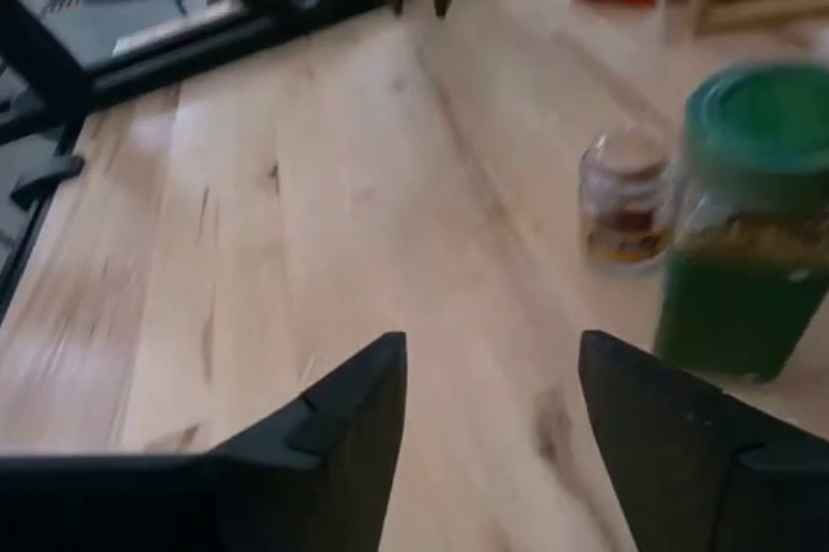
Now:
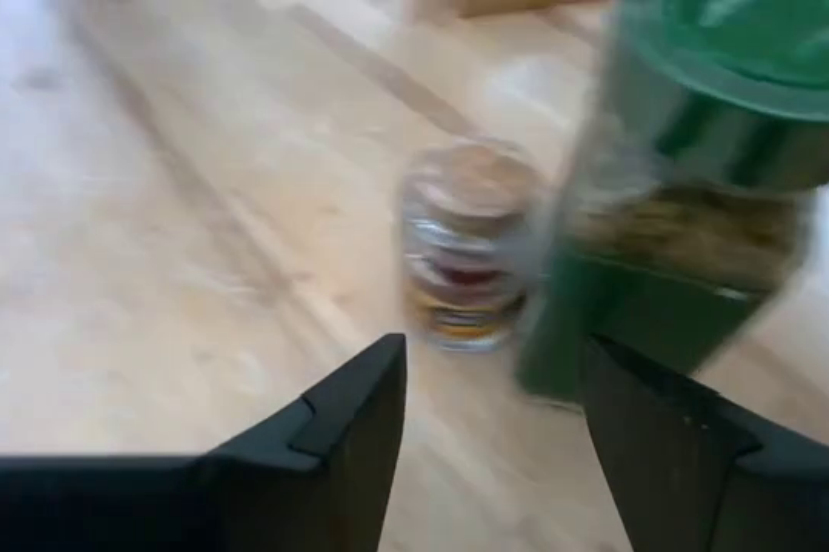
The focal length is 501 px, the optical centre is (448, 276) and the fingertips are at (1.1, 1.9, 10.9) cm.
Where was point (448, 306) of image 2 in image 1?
[608, 235]
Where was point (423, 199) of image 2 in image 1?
[595, 159]
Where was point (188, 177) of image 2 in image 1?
[463, 144]
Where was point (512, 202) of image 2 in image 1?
[650, 164]
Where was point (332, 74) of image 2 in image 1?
[575, 84]
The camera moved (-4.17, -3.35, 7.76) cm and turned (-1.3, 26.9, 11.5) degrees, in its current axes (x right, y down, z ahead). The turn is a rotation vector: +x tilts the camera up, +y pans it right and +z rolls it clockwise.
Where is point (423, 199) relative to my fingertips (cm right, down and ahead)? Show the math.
In image 1: (595, 159)
Lens distortion: small
Corrected for the turn = (595, 159) rotated by (1.3, -26.9, -11.5) degrees = (329, 145)
Disparity in x = 329 - 423 = -94 px
Pixels from centre = 329 - 448 = -119 px
Depth = (focal length * move right - pixels from centre * move ahead) / disparity = (501 * (-4.17) - (-119) * 7.76) / (-94) = (-2089.17 - (-923.44)) / (-94) = -1165.73 / (-94) = 12.4 cm
Right of the camera = (x - centre x) * depth / focal length = (423 - 448) * 12.4 / 501 = -0.6 cm
Down from the camera = (y - centre y) * depth / focal length = (199 - 276) * 12.4 / 501 = -1.9 cm
Offset = (right, down, depth) - fingertips = (-0.6, -1.9, 12.4) - (1.1, 1.9, 10.9) = (-1.7, -3.8, 1.5) cm
Is that point where the fingertips would close? no
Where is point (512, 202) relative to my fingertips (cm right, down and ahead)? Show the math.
In image 1: (650, 164)
Lens distortion: small
Corrected for the turn = (650, 164) rotated by (1.3, -26.9, -11.5) degrees = (381, 146)
Disparity in x = 381 - 512 = -131 px
Pixels from centre = 381 - 448 = -67 px
Depth = (focal length * move right - pixels from centre * move ahead) / disparity = (501 * (-4.17) - (-67) * 7.76) / (-131) = (-2089.17 - (-519.92)) / (-131) = -1569.25 / (-131) = 12.0 cm
Right of the camera = (x - centre x) * depth / focal length = (512 - 448) * 12.0 / 501 = 1.5 cm
Down from the camera = (y - centre y) * depth / focal length = (202 - 276) * 12.0 / 501 = -1.8 cm
Offset = (right, down, depth) - fingertips = (1.5, -1.8, 12.0) - (1.1, 1.9, 10.9) = (0.4, -3.7, 1.1) cm
Is that point where the fingertips would close? no
